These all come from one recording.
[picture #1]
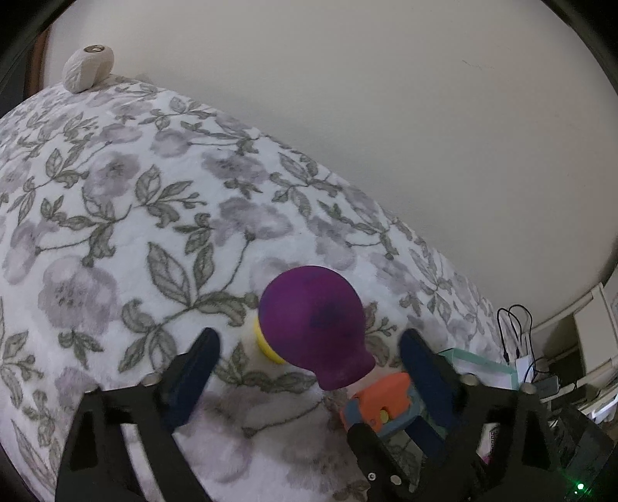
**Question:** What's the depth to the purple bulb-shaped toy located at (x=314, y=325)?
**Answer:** 10.9 cm.

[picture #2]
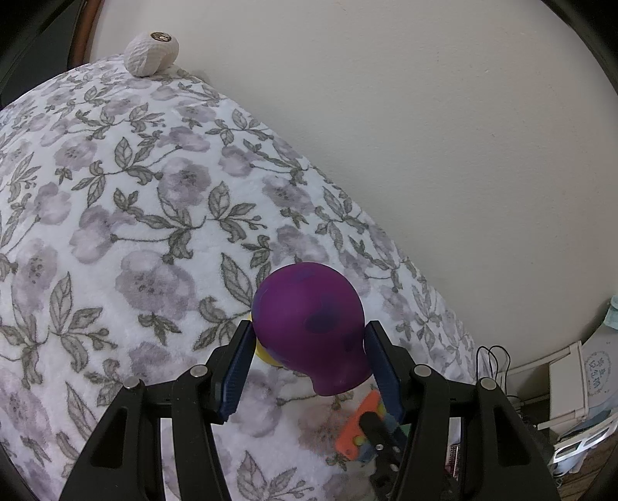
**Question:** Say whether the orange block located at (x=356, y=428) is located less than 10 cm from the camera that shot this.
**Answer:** No.

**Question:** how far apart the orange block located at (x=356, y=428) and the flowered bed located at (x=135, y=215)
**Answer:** 28.5 cm.

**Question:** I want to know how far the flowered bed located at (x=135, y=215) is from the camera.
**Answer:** 18.2 cm.

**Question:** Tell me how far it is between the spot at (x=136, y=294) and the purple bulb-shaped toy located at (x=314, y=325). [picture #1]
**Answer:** 11.9 cm.

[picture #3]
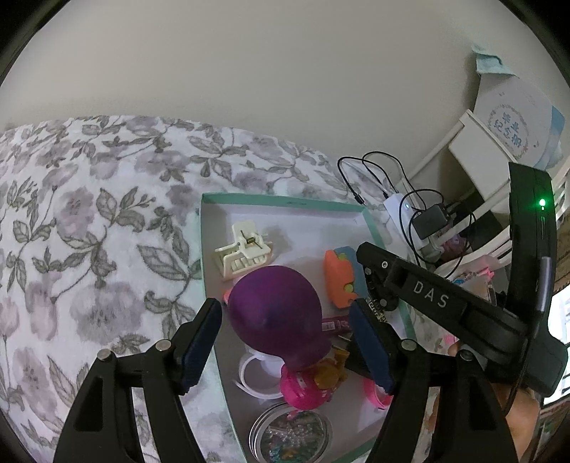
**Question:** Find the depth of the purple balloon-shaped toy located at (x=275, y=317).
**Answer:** 11.7 cm.

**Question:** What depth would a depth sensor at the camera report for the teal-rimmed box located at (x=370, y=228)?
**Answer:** 29.8 cm.

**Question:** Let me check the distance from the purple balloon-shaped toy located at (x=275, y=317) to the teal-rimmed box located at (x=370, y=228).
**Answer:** 23.2 cm.

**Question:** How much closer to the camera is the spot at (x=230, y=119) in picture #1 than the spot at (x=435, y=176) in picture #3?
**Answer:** 23.2 cm.

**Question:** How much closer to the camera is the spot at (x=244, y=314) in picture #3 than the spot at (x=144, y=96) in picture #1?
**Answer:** 11.4 cm.

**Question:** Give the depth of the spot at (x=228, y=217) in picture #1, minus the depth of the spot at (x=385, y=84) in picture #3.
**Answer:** -10.7 cm.

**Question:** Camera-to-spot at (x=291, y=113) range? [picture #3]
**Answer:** 35.3 cm.

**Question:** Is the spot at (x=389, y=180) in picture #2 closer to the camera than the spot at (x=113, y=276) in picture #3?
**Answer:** No.

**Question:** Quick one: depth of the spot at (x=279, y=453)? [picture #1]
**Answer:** 11.5 cm.

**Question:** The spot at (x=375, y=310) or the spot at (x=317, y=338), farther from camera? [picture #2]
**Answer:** The spot at (x=375, y=310).

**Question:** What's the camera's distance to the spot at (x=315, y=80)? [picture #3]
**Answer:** 29.9 cm.

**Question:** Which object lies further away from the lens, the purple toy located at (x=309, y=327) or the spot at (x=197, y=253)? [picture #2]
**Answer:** The spot at (x=197, y=253).

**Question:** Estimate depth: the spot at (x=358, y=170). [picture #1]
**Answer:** 32.8 cm.

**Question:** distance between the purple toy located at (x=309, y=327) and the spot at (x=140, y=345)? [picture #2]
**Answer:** 14.4 cm.

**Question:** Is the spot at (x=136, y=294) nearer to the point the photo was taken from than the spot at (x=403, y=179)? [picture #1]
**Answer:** Yes.

